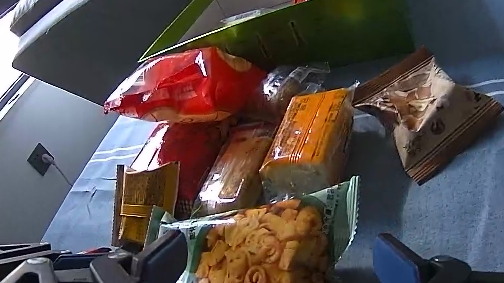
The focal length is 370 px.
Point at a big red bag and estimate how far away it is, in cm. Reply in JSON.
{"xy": [199, 85], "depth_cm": 26.3}
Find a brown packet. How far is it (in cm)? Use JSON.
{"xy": [436, 117], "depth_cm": 20.5}
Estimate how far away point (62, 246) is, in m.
0.321
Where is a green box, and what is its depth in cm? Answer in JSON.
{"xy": [363, 22], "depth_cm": 28.3}
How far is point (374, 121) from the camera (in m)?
0.251
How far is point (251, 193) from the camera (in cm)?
23.5
